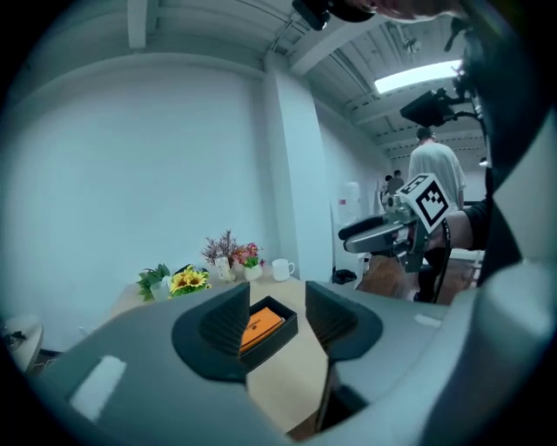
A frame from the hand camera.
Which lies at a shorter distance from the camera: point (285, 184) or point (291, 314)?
Point (291, 314) is nearer.

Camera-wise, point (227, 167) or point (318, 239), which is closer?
It's point (227, 167).

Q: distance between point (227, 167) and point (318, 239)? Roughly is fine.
About 996mm apart.

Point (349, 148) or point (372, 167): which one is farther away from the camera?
Probably point (372, 167).

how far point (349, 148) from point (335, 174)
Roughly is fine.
866mm or so.

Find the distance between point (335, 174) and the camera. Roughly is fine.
Roughly 1856mm from the viewpoint.

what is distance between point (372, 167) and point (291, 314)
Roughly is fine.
Roughly 3799mm in a straight line.

